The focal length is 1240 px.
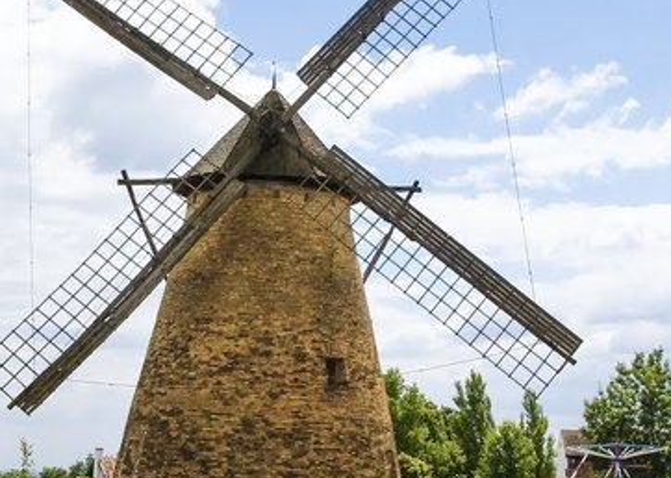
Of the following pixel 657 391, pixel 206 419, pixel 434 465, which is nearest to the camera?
pixel 206 419

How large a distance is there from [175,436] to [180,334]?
223 cm

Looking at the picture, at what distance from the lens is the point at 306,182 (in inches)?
1107

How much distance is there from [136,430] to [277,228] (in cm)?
546

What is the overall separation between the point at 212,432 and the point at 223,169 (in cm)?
575

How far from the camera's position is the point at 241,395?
26783 mm

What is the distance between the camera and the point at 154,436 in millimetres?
27021

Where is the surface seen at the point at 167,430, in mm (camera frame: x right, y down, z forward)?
(-3636, 4146, 26916)

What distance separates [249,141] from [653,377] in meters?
40.7

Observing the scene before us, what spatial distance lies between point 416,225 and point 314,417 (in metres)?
4.89

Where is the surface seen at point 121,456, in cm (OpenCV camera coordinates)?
(-487, 494, 2824)

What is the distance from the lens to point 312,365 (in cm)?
2725

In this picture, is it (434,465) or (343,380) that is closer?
(343,380)

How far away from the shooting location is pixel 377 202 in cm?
2810

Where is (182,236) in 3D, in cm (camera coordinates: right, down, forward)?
(-329, -6, 2656)

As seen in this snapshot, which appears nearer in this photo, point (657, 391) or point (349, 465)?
point (349, 465)

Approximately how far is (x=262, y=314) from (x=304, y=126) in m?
4.61

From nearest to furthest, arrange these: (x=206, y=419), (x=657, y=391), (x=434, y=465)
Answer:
(x=206, y=419) → (x=434, y=465) → (x=657, y=391)

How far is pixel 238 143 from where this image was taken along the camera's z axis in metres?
27.7

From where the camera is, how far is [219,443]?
87.3 feet

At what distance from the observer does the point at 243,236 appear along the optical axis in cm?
2764

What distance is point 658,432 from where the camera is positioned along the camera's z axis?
62547 mm
